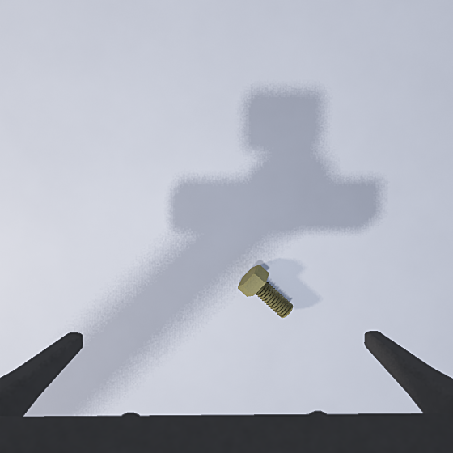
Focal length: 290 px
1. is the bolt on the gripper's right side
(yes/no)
Yes.
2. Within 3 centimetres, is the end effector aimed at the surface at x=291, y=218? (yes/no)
No.
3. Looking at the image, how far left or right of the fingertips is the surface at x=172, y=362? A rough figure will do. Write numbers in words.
Left five centimetres.
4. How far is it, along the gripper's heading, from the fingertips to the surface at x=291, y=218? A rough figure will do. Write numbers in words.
Sixteen centimetres.
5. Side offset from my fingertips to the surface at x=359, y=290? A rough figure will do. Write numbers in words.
Right twelve centimetres.
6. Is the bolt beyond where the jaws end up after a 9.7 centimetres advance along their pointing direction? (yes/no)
Yes.
